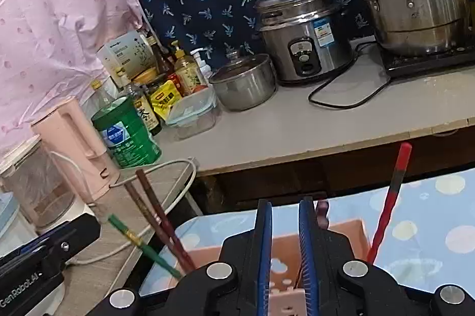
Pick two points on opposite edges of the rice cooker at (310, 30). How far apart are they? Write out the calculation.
Actual span ≈ 22.8 cm
Edges: (263, 40), (343, 24)
Apparent span = √((343 - 263)² + (40 - 24)²) = 82 px
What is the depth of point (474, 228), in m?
0.34
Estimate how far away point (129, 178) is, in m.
0.68
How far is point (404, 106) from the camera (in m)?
0.62
